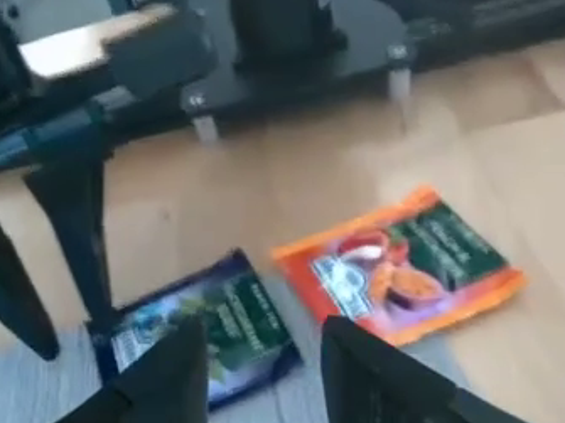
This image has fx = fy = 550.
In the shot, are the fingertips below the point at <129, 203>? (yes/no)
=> Yes.
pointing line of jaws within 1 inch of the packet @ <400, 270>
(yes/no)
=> No.
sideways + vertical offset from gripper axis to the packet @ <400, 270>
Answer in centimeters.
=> Right 6.1 centimeters and down 2.3 centimeters.
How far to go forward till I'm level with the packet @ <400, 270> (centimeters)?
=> 10.5 centimeters.
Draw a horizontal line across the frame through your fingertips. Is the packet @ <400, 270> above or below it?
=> Above.
